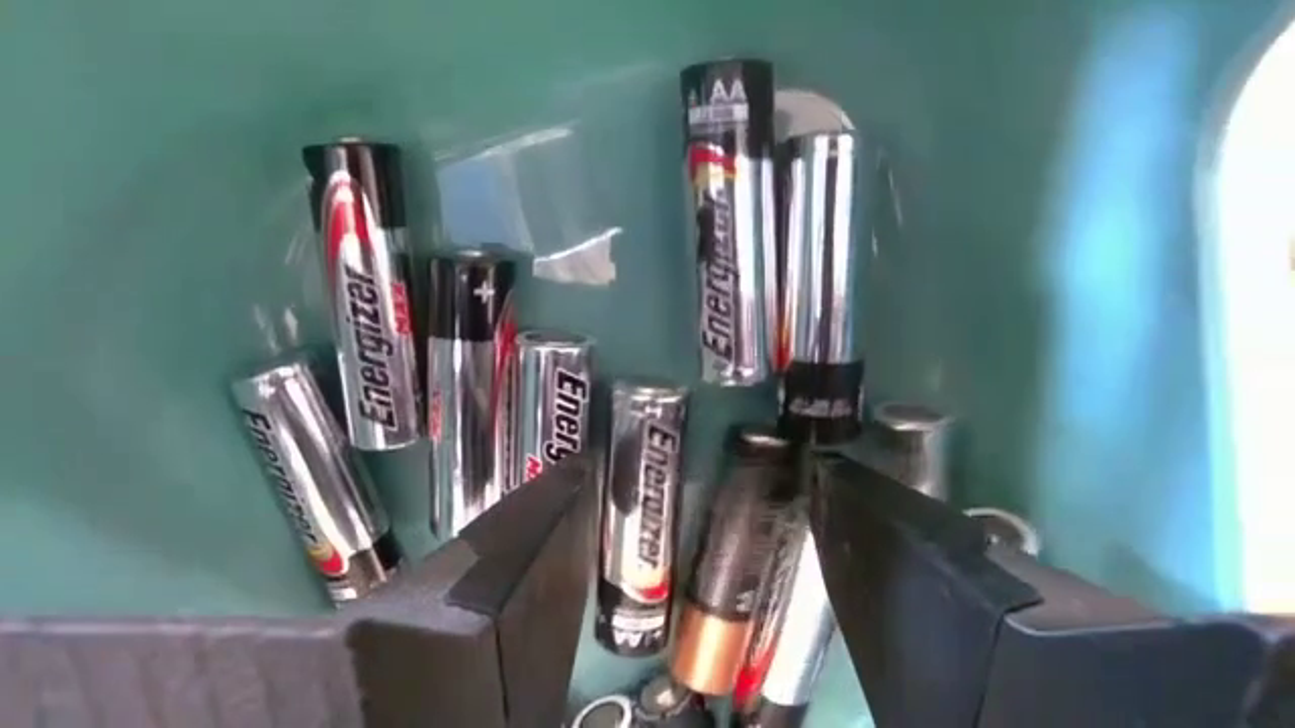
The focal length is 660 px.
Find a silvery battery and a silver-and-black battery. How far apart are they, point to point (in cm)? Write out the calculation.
Silvery battery: at (725, 83), depth ≈ 9.2 cm
Silver-and-black battery: at (474, 274), depth ≈ 9.8 cm
Offset across the image ≈ 4.5 cm
Depth offset = 9.8 − 9.2 = 0.6 cm
Straight-line distance = √(offset across the image² + depth offset²) = √(4.5² + 0.6²) = 4.5 cm
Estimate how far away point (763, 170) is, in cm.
9.4
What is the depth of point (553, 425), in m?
0.102
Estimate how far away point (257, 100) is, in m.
0.105
